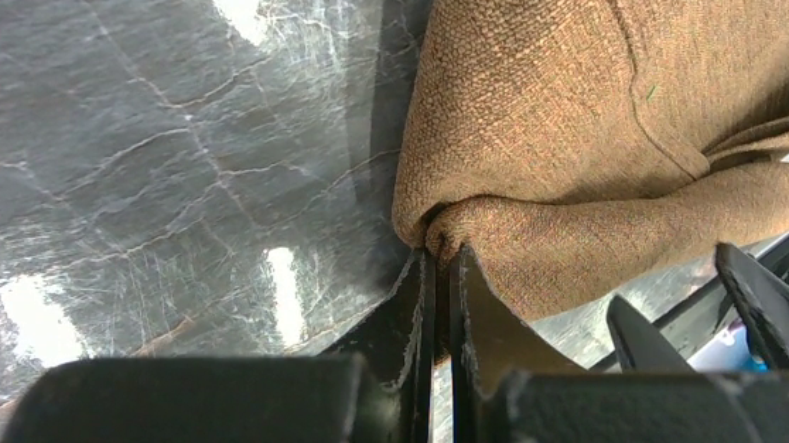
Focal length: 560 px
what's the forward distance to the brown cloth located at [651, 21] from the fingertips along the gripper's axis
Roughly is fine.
2 inches

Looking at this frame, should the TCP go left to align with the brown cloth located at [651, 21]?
No

